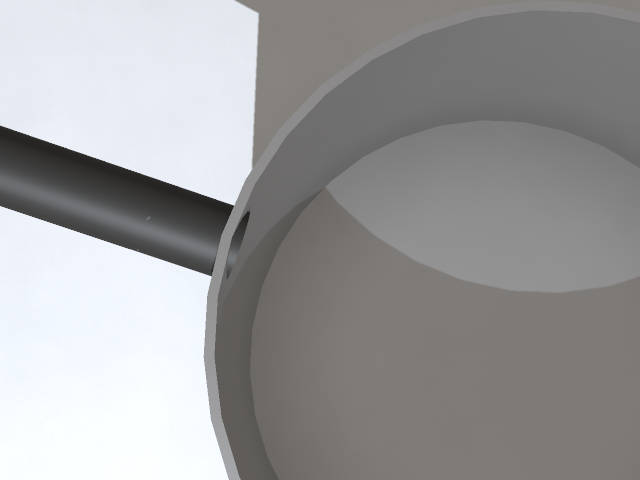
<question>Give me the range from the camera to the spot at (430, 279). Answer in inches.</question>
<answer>roughly 16.8 inches</answer>
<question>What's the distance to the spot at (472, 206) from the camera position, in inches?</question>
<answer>roughly 16.9 inches</answer>
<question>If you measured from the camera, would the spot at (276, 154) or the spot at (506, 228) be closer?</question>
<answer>the spot at (276, 154)</answer>
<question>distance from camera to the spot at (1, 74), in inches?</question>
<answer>roughly 17.4 inches</answer>
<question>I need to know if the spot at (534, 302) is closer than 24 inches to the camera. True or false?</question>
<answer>true</answer>
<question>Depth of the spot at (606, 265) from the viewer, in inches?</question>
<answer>roughly 16.8 inches</answer>
